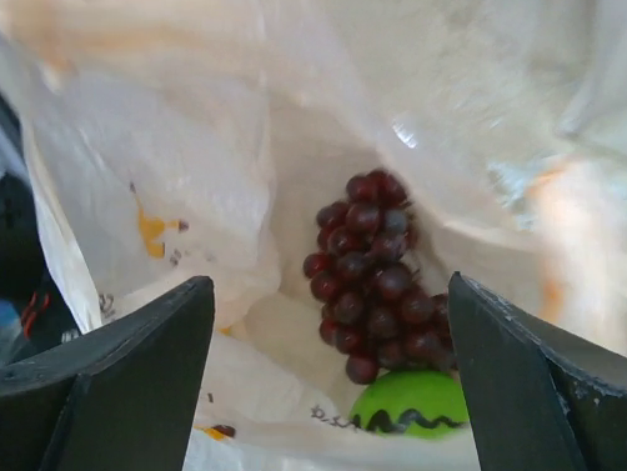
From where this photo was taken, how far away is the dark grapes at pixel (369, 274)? Roughly 0.284 meters from the viewpoint.
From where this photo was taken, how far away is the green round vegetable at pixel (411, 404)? Roughly 0.261 meters from the viewpoint.
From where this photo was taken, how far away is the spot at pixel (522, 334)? Roughly 0.094 meters from the viewpoint.
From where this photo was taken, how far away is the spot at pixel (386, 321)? Roughly 0.274 meters from the viewpoint.
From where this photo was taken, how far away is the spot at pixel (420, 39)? Roughly 0.374 meters from the viewpoint.
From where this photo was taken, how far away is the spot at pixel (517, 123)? Roughly 0.339 meters from the viewpoint.
